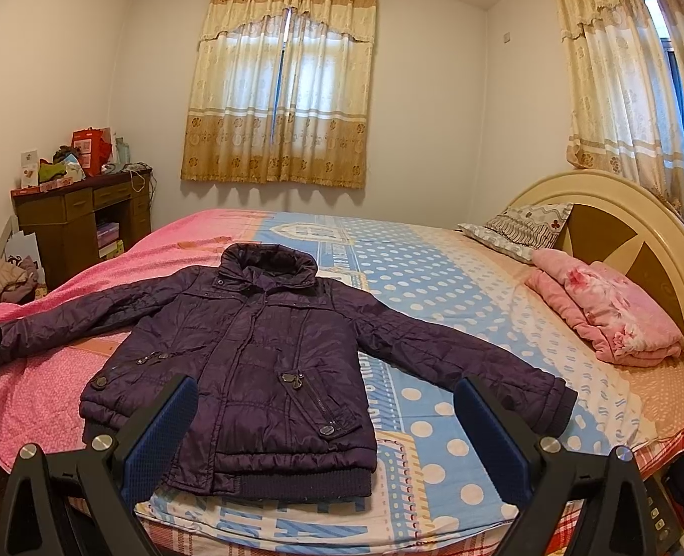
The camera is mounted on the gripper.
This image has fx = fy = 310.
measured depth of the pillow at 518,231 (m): 1.482
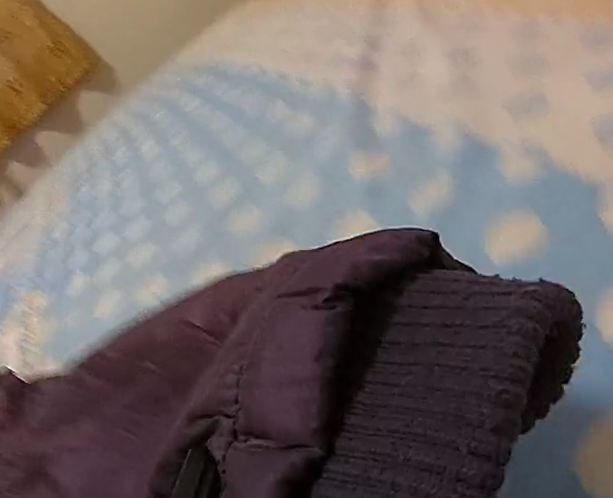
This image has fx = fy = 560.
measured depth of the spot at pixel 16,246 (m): 0.990
